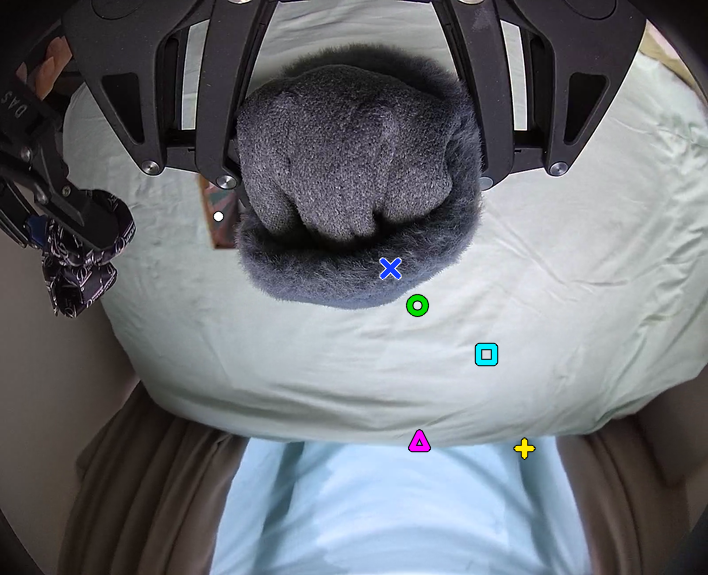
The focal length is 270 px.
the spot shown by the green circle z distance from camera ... 17.5 inches.
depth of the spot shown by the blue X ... 2.4 inches.
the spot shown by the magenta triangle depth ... 24.2 inches.
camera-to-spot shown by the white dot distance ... 12.5 inches.
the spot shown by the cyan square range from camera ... 18.9 inches.
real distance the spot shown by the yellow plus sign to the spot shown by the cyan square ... 26.8 inches.
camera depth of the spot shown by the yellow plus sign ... 30.6 inches.
